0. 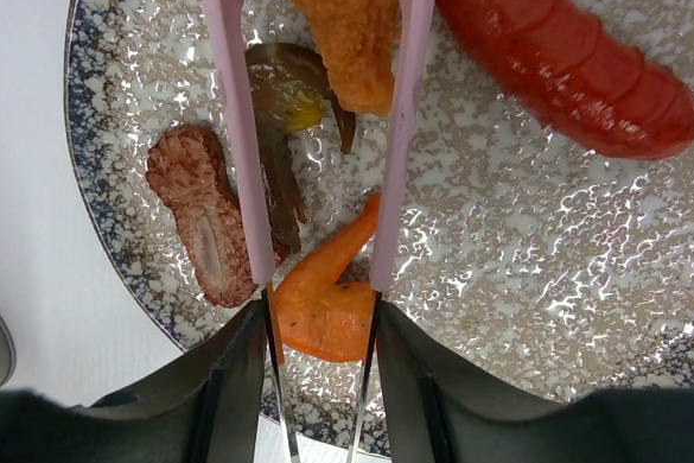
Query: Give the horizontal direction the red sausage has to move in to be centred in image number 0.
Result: Left.
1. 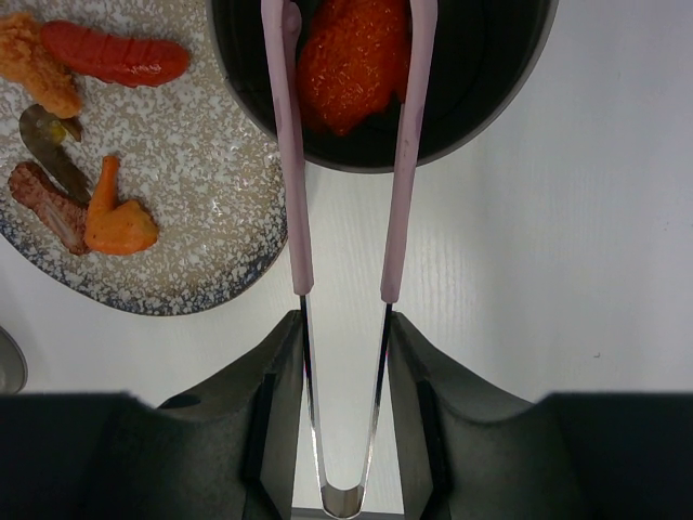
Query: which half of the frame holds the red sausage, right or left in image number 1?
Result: Left.
